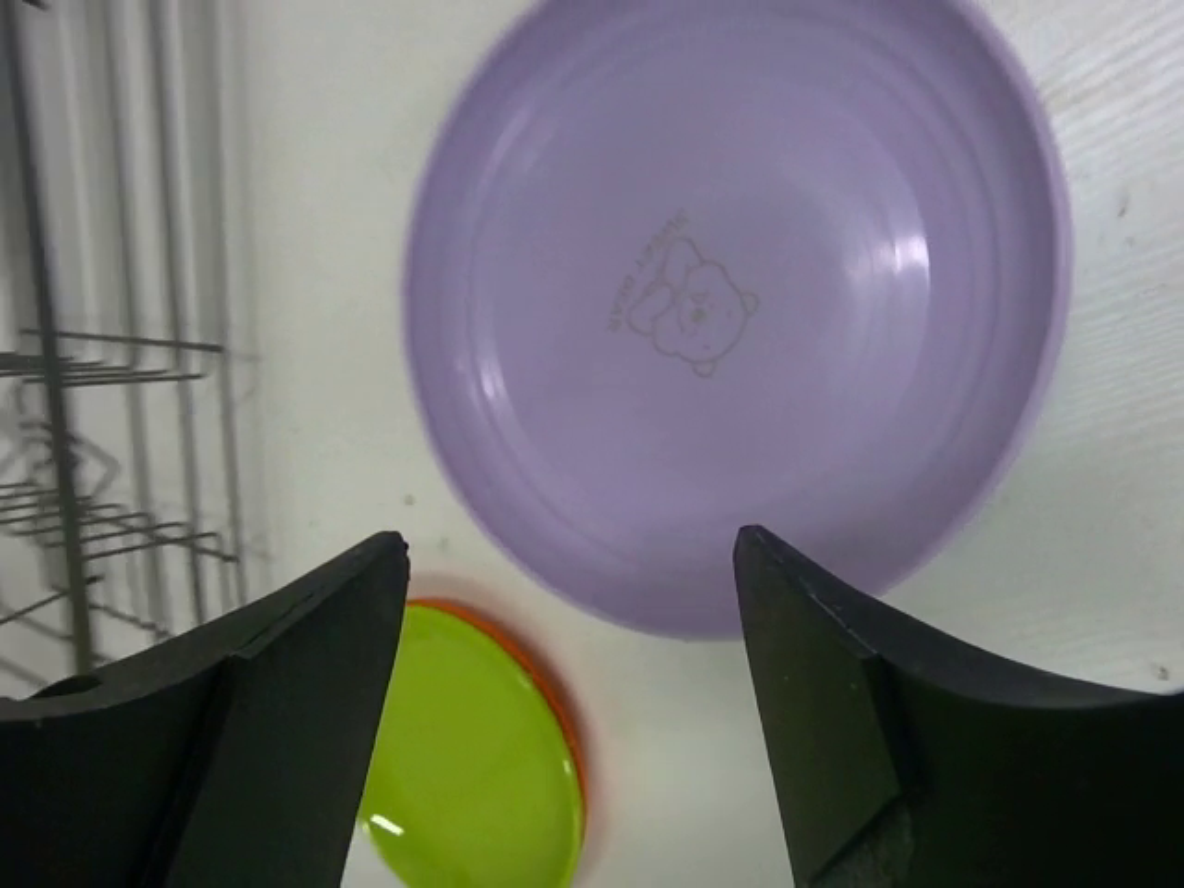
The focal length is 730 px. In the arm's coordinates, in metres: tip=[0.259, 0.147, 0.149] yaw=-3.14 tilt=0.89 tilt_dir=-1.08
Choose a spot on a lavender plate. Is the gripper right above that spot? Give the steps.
Lavender plate: pixel (737, 267)
Where the gripper would land: (747, 471)
Gap right in the image ≈ -0.003 m
Gap up in the image ≈ 0.067 m
Image right, in the arm's axes = (cos(yaw), sin(yaw)) = (cos(-3.14), sin(-3.14)) = (-1.000, -0.002)
Image up, in the arm's axes = (-sin(yaw), cos(yaw)) = (0.002, -1.000)
Move = gap right · image right + gap up · image up = -0.003 · (-1.000, -0.002) + 0.067 · (0.002, -1.000) = (0.003, -0.067) m
New position = tip + move = (0.259, 0.147) + (0.003, -0.067) = (0.262, 0.080) m
Length of the move = √(0.003² + (-0.067)²) = 0.067 m
Lined up (within 0.02 m)? 0.067 ≥ 0.02, so no
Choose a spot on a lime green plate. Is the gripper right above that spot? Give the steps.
Lime green plate: pixel (474, 800)
Where the gripper would land: (747, 471)
Gap right in the image ≈ -0.136 m
Gap up in the image ≈ -0.167 m
Image right, in the arm's axes = (cos(yaw), sin(yaw)) = (cos(-3.14), sin(-3.14)) = (-1.000, -0.002)
Image up, in the arm's axes = (-sin(yaw), cos(yaw)) = (0.002, -1.000)
Move = gap right · image right + gap up · image up = -0.136 · (-1.000, -0.002) + (-0.167) · (0.002, -1.000) = (0.136, 0.167) m
New position = tip + move = (0.259, 0.147) + (0.136, 0.167) = (0.395, 0.314) m
Length of the move = √(0.136² + 0.167²) = 0.215 m
Lined up (within 0.02 m)? 0.215 ≥ 0.02, so no
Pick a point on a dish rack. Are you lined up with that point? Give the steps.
Dish rack: pixel (130, 504)
Where the gripper would land: (747, 471)
Gap right in the image ≈ -0.418 m
Gap up in the image ≈ -0.049 m
Image right, in the arm's axes = (cos(yaw), sin(yaw)) = (cos(-3.14), sin(-3.14)) = (-1.000, -0.002)
Image up, in the arm's axes = (-sin(yaw), cos(yaw)) = (0.002, -1.000)
Move = gap right · image right + gap up · image up = -0.418 · (-1.000, -0.002) + (-0.049) · (0.002, -1.000) = (0.418, 0.050) m
New position = tip + move = (0.259, 0.147) + (0.418, 0.050) = (0.677, 0.197) m
Length of the move = √(0.418² + 0.050²) = 0.421 m
Lined up (within 0.02 m)? 0.421 ≥ 0.02, so no
